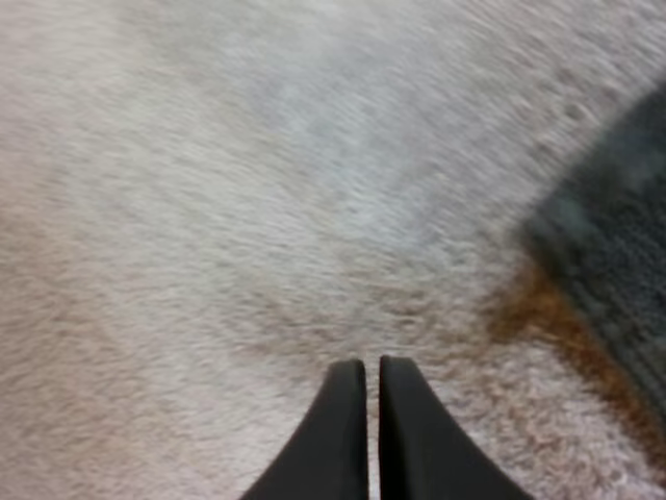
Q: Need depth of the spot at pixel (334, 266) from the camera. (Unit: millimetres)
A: Roughly 185 millimetres.
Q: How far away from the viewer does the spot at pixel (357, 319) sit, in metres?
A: It's roughly 0.183 metres from the lens.
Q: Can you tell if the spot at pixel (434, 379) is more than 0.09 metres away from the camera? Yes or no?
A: Yes.
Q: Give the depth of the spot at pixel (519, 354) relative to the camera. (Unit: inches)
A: The depth is 6.5 inches.
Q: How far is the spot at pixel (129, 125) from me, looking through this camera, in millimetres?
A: 212 millimetres from the camera.
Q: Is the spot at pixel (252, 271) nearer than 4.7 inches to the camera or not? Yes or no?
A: No.
